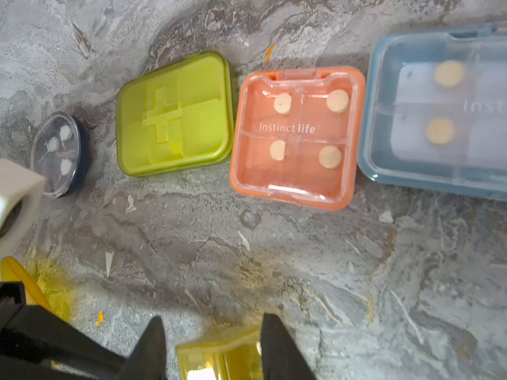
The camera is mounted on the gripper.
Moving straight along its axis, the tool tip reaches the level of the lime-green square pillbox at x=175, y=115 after 0.135 meters.
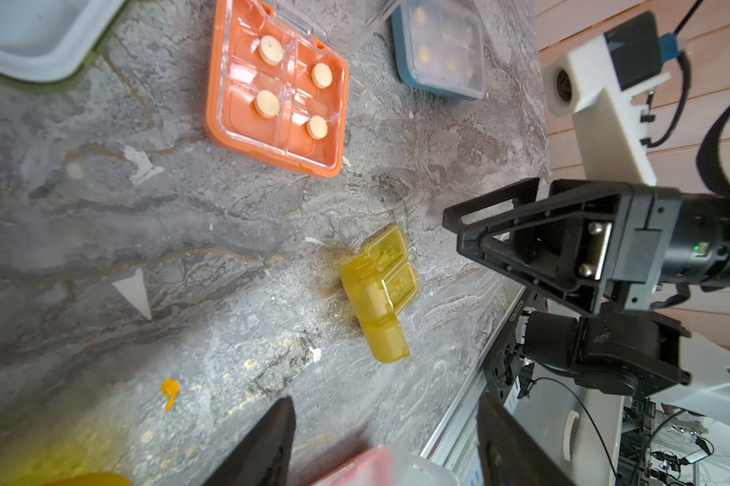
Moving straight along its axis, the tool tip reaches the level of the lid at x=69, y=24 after 0.045 meters.
